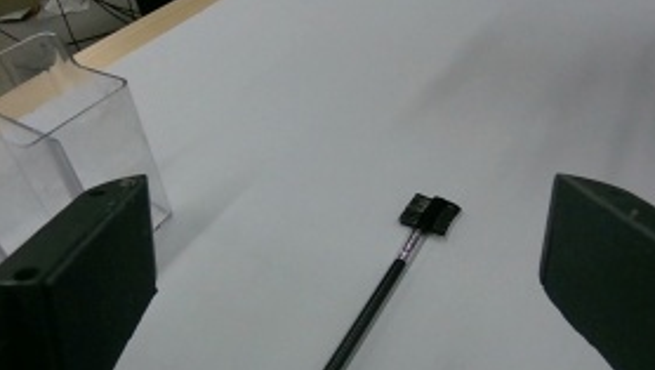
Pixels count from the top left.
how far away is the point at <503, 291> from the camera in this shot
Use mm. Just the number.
235
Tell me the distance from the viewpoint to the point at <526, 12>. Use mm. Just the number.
456
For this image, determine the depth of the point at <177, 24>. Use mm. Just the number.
535
